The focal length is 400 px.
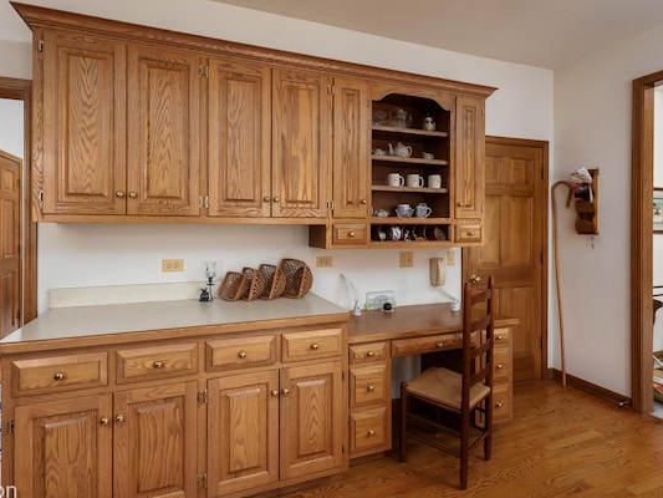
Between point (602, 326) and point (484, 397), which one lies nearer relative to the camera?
point (484, 397)

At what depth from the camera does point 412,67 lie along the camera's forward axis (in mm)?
3132

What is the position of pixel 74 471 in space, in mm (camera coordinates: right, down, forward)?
(-1098, 946, 1652)

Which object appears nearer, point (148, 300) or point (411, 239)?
point (148, 300)

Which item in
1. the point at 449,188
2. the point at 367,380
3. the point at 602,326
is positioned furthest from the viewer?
the point at 602,326

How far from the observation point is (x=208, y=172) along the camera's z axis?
215 cm

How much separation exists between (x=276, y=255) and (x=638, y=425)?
9.17ft

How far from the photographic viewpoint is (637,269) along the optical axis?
3.11 m

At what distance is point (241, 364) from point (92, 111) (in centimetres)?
145

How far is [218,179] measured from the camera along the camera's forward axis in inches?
85.4

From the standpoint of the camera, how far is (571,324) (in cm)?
368

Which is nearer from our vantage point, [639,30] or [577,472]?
[577,472]

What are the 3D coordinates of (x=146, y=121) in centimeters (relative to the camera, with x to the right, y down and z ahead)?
(-96, -66, 202)

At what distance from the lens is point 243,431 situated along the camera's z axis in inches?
76.4

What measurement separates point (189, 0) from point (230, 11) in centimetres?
25

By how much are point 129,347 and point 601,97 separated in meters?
3.84

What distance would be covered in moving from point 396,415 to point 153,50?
278 centimetres

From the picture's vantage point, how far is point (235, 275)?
8.07 feet

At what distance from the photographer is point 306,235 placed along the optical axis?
108 inches

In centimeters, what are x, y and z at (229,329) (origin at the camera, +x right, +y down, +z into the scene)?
(-49, 38, 188)

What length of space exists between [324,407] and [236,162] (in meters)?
1.41

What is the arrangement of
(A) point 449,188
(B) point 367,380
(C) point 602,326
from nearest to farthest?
(B) point 367,380
(A) point 449,188
(C) point 602,326

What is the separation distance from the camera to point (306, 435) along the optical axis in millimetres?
2083
